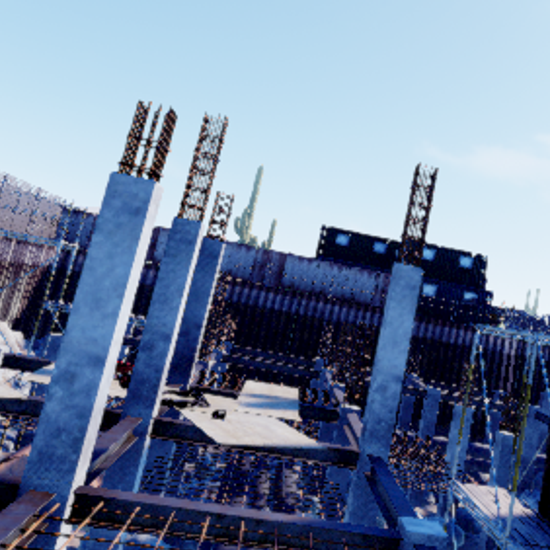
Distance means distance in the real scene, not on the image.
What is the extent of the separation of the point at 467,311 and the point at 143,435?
31.0m

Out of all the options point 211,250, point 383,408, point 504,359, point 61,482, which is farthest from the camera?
point 504,359

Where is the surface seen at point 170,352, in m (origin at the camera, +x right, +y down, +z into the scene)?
(-2.03, 1.53, 14.32)

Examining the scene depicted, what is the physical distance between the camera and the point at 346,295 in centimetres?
4104

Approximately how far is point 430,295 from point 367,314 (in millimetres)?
5275

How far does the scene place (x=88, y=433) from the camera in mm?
9178

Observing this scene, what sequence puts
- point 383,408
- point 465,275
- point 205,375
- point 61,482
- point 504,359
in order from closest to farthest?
point 61,482, point 383,408, point 205,375, point 504,359, point 465,275

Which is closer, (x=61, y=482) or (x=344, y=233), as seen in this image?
(x=61, y=482)

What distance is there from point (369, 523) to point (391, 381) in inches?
116

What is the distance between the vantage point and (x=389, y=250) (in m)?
46.0

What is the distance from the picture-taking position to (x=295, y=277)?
3899cm

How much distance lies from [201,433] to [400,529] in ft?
19.6

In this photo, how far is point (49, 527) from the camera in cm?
904

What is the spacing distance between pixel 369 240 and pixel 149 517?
126ft

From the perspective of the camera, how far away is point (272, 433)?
14.3 metres

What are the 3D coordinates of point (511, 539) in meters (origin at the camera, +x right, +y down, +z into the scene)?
(4.73, 5.15, 12.29)

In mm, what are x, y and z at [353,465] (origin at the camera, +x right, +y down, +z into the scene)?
(1864, 4073, 14178)

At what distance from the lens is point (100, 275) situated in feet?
29.9

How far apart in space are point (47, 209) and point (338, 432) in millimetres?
25001

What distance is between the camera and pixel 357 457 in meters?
14.2

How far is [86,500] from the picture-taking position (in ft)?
30.6

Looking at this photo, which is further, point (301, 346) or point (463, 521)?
point (301, 346)

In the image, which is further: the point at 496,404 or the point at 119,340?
the point at 496,404
